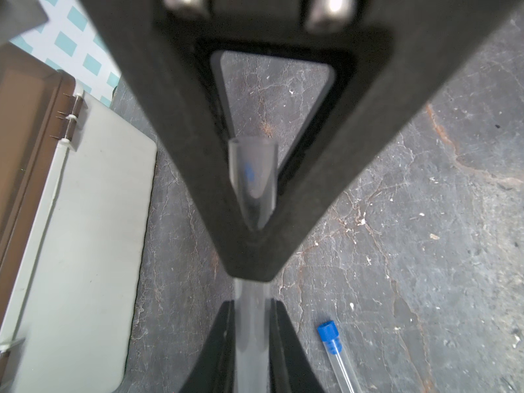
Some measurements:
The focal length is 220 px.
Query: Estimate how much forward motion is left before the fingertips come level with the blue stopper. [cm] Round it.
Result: 6 cm
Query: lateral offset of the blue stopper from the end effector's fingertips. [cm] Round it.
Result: right by 6 cm
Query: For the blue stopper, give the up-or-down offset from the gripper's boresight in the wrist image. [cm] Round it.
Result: down by 10 cm
